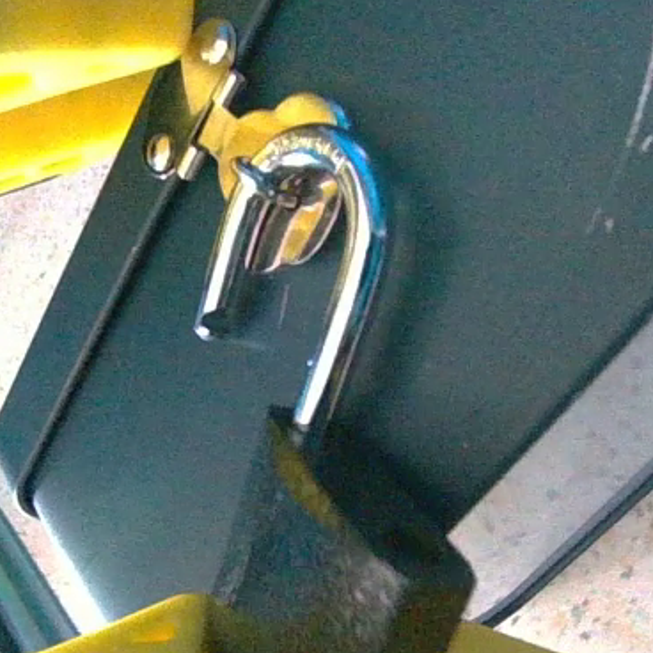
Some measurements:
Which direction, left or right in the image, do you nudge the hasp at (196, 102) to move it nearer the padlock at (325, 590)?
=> Right.
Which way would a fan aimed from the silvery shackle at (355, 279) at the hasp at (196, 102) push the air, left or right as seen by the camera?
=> Left.
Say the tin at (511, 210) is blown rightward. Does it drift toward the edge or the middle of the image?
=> The edge.
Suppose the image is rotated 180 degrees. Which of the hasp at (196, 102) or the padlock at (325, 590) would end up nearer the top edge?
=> The padlock.
